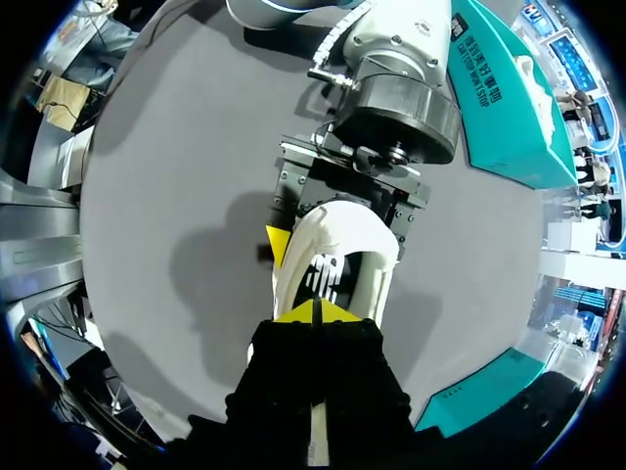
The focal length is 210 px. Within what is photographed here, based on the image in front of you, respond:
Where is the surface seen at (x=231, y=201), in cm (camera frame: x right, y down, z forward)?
(-8.9, -2.5, 20.1)

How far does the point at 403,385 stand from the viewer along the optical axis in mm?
234

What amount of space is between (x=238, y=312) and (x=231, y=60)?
0.320 meters

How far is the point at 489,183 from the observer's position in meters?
0.248

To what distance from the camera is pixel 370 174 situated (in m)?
0.145

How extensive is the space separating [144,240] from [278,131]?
20.6 centimetres

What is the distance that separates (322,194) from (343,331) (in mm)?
155

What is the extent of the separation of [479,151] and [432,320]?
252 millimetres

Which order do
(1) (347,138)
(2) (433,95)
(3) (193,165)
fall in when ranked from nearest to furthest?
(2) (433,95) → (1) (347,138) → (3) (193,165)

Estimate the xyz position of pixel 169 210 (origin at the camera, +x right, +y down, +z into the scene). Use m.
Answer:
(-0.167, -0.018, 0.191)

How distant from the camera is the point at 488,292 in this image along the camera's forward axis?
0.826ft

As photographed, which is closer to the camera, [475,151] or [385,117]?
[385,117]

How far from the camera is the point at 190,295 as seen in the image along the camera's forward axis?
0.641ft

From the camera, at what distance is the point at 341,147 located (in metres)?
0.151

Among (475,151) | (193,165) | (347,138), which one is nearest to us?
(347,138)

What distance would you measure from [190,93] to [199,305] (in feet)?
0.864

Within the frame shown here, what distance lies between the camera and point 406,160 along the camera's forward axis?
0.108m

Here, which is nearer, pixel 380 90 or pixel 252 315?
pixel 380 90

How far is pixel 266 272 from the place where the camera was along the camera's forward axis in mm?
207

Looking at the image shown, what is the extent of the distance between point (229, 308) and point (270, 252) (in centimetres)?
8.2

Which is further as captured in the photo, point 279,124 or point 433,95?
point 279,124

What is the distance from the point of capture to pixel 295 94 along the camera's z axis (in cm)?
20.8

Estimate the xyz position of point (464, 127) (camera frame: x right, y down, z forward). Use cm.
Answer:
(23.1, -15.4, 23.9)
